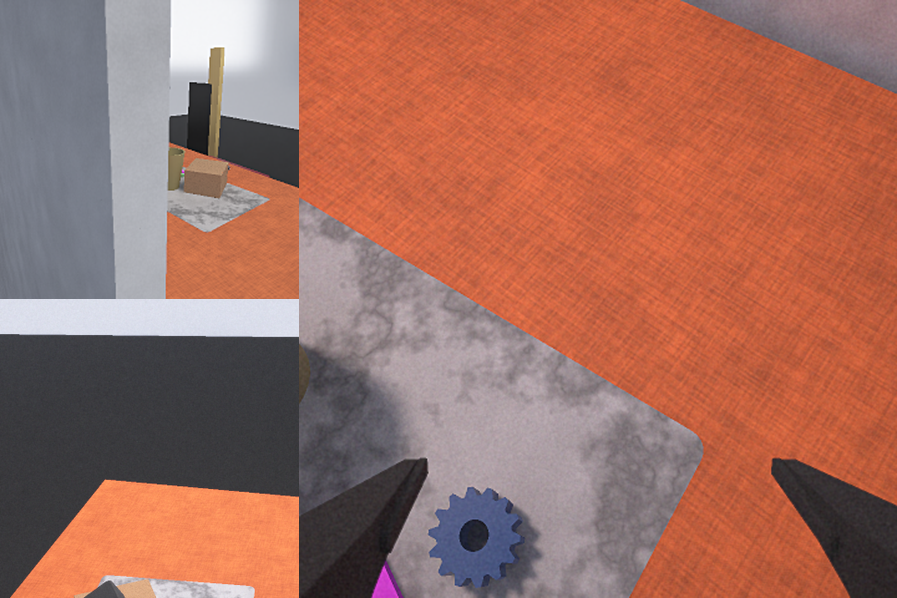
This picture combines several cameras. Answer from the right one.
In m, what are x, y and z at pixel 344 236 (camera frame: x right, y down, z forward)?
(-0.168, -0.041, 0.345)

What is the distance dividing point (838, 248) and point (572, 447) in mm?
204

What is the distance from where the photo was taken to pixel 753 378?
0.307 meters

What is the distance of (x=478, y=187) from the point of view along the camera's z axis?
1.193 ft

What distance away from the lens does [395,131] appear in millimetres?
386

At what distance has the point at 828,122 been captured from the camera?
390 millimetres

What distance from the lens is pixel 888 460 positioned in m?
0.288

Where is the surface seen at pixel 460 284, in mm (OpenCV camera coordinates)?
(-86, -9, 330)

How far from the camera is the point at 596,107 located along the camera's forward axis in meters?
0.396

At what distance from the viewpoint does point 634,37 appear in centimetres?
43.0

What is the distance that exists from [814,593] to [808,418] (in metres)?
0.084

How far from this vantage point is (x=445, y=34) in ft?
1.418

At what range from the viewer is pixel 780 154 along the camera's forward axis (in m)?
0.378

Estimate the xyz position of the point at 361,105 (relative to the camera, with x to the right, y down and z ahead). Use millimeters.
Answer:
(-179, -147, 397)
